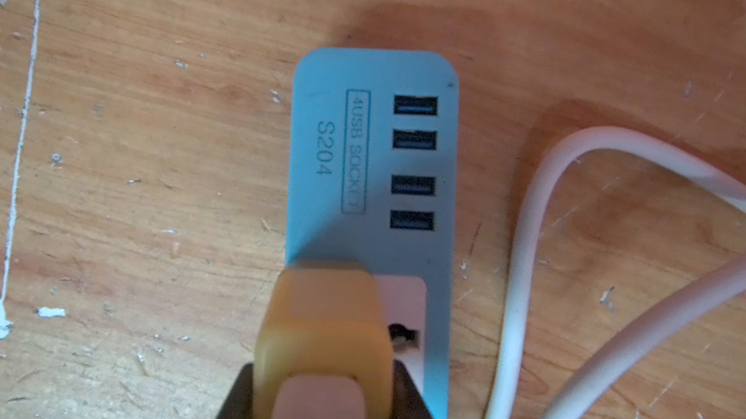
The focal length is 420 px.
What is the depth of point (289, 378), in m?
0.074
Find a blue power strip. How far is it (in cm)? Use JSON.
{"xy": [375, 102], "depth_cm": 12.2}
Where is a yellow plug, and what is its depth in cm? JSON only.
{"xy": [321, 334], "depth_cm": 7.7}
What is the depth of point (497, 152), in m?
0.150
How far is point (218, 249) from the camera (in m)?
0.153
